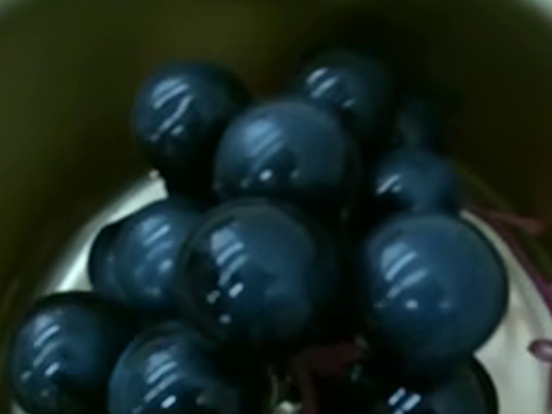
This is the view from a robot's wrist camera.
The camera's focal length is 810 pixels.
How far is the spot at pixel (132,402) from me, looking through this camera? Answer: 4.0 in
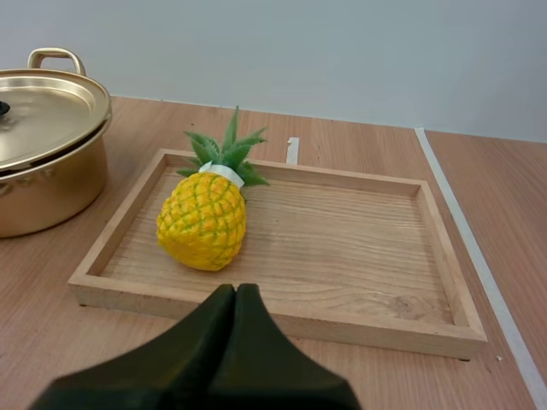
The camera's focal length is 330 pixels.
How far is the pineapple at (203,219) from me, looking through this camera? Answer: 8.0 in
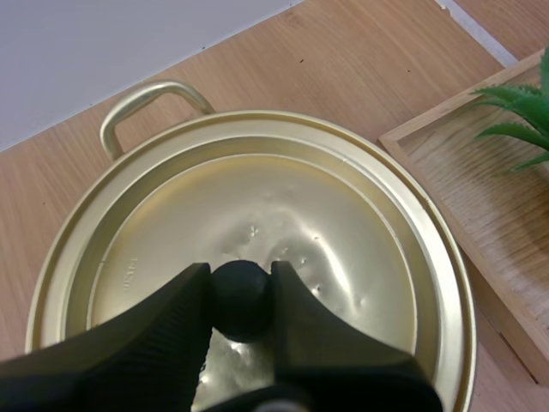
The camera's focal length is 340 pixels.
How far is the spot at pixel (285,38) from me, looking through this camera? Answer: 10.6 in
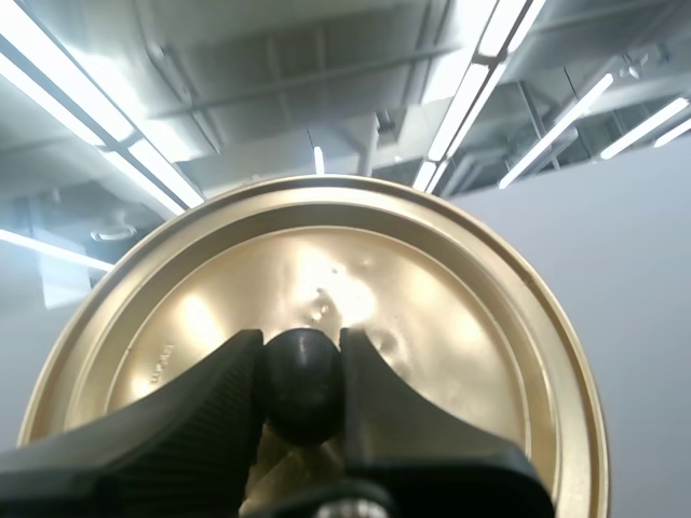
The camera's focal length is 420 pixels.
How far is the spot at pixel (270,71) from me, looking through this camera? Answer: 74.6 in
